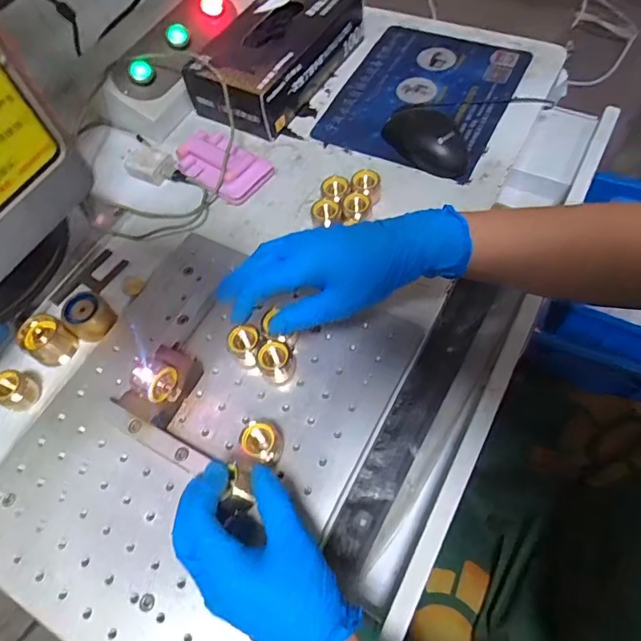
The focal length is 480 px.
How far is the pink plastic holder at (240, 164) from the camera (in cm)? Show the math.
Edges: (183, 143), (259, 188)
Actual size ≈ 10.1 cm
Apparent size = sqrt((259 - 183)^2 + (188 - 143)^2) = 88 px
Depth = focal length * actual size / apparent size = 480 * 10.1 / 88 = 55.1 cm
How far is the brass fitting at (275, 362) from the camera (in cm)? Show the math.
Edges: (276, 339), (276, 384)
Actual size ≈ 4.0 cm
Apparent size = 384 - 339 = 45 px
Depth = focal length * actual size / apparent size = 480 * 4.0 / 45 = 42.7 cm
